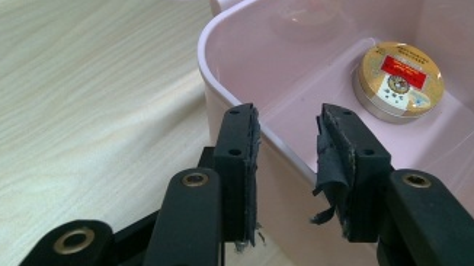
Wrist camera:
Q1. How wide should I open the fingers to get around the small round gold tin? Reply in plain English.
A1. It measures about 6.7 centimeters.

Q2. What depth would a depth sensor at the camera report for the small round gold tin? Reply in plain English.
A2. Its depth is about 25.4 centimeters.

